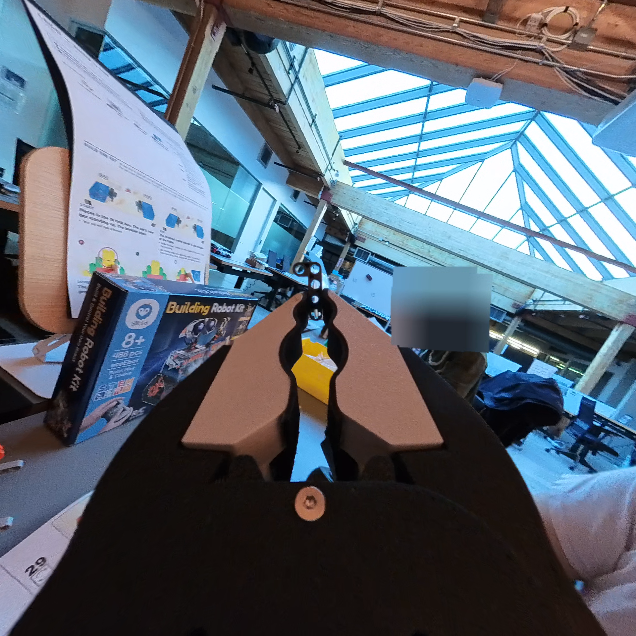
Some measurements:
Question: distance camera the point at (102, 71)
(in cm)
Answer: Around 43.3 centimetres

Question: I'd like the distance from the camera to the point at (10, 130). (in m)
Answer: Around 3.026 metres

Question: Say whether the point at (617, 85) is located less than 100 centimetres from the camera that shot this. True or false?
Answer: False

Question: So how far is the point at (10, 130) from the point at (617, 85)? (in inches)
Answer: Around 222.8 inches

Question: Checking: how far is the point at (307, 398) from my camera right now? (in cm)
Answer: Around 76.7 centimetres

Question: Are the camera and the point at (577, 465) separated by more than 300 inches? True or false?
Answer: False

